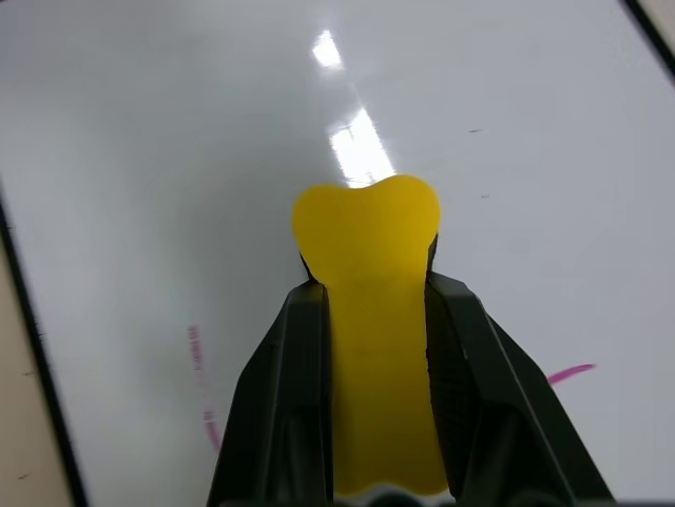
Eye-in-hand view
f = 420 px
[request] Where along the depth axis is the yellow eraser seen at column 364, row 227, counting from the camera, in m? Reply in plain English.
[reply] Seen from the camera, the yellow eraser seen at column 364, row 227 lies at a depth of 0.091 m.
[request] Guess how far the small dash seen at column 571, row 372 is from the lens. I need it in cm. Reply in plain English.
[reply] Looking through the camera, the small dash seen at column 571, row 372 is about 11.1 cm away.
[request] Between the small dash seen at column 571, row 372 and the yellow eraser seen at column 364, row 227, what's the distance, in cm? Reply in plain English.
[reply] From the small dash seen at column 571, row 372 to the yellow eraser seen at column 364, row 227 it is 7.1 cm.
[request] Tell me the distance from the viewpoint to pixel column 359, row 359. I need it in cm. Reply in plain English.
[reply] Seen from the camera, pixel column 359, row 359 lies at a depth of 8.4 cm.
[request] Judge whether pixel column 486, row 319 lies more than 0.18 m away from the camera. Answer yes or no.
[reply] No.
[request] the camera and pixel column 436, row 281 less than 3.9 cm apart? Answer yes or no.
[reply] No.
